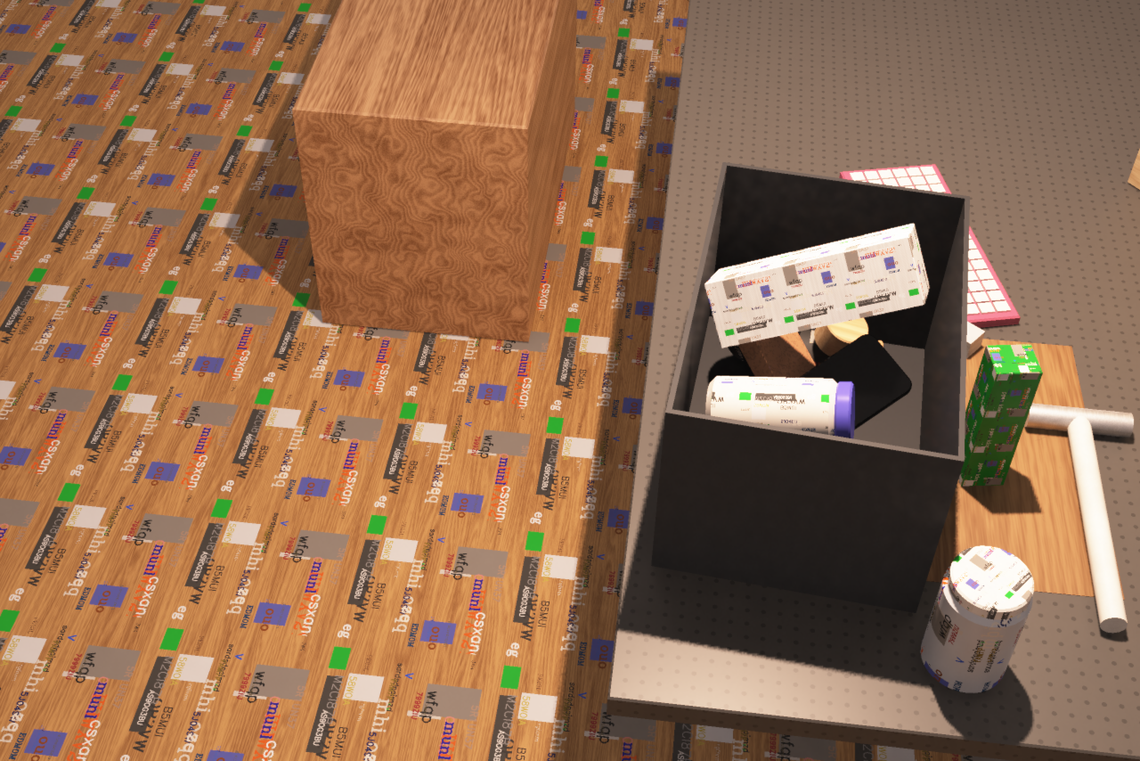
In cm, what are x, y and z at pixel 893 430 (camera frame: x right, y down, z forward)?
(35.1, 5.5, 154.6)

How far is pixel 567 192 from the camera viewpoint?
10.069ft

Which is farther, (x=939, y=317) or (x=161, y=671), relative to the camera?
(x=161, y=671)

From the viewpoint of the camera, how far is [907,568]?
4.383ft

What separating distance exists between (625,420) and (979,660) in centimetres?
136.0

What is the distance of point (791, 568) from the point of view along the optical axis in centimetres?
137.1

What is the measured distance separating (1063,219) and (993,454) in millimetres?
494

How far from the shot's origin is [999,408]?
1.412 meters

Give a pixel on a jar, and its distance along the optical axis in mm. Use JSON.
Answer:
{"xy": [785, 403], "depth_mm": 1331}

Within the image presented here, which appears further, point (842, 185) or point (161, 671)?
point (161, 671)

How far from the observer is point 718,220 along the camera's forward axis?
152.4 cm

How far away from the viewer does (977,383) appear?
143.4cm

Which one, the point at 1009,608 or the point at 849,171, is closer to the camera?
the point at 1009,608

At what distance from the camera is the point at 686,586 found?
1.397 m

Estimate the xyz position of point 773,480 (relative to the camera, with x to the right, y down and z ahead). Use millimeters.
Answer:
(184, 91, 1290)

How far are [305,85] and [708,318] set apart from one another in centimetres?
110.3

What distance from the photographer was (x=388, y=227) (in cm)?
257.2

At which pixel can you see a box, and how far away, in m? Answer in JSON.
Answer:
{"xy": [818, 286], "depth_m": 1.334}

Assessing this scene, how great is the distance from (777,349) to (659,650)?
0.331 meters
